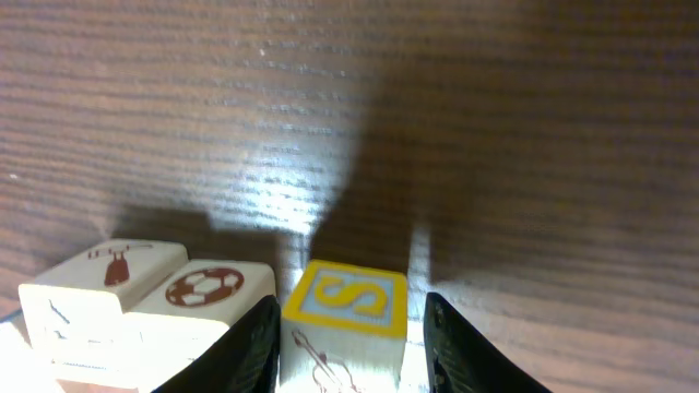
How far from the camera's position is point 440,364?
0.09 m

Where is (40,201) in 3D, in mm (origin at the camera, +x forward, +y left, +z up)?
(121, 105, -2)

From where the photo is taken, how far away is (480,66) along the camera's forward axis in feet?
0.29

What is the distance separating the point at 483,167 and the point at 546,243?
1.11 inches

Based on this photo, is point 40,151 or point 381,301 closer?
point 381,301

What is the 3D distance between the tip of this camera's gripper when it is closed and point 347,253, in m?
0.02

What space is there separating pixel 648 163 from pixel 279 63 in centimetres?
9.8

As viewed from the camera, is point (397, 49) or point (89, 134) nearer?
point (397, 49)

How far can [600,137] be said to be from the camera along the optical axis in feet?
0.29

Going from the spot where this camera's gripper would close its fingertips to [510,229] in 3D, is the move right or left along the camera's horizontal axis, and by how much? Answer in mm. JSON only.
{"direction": "right", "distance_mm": 46}

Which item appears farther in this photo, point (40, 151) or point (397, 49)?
point (40, 151)

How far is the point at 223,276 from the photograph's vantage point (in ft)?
0.35

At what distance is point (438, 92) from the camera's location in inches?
3.60

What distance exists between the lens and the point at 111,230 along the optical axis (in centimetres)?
12.0

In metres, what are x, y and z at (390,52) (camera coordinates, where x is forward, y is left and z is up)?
(0.090, -0.011, 0.036)

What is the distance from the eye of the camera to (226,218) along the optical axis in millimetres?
111

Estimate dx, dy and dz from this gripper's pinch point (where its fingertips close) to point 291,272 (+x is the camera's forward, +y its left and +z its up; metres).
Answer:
(0.018, 0.017, 0.010)

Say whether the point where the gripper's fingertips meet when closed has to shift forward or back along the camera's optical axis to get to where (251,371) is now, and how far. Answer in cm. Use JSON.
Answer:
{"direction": "back", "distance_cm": 2.1}

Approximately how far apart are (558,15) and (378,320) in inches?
3.28

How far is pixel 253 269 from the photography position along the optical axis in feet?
0.36

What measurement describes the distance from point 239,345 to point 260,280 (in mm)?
38

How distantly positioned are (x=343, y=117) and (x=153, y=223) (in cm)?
7.2

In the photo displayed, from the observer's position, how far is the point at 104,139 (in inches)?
4.35

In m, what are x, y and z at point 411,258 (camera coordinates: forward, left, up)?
(0.105, -0.019, -0.019)
